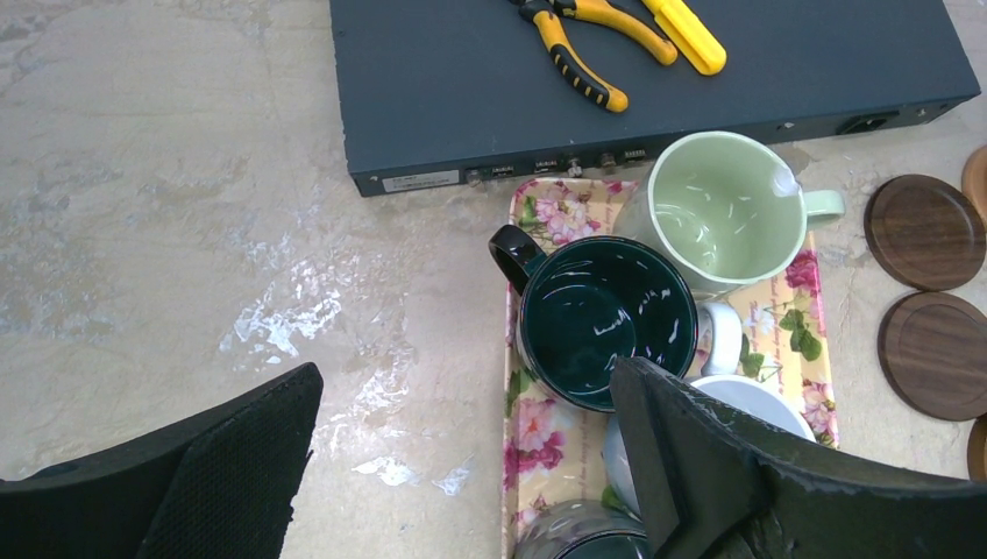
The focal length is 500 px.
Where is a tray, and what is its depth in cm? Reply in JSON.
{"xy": [563, 209], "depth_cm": 34.9}
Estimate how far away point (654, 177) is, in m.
0.262
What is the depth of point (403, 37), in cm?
32.5
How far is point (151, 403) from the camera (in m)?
0.305
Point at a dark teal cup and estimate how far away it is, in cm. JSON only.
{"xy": [608, 305], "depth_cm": 31.6}
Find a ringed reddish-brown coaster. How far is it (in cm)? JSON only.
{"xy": [923, 226], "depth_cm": 36.5}
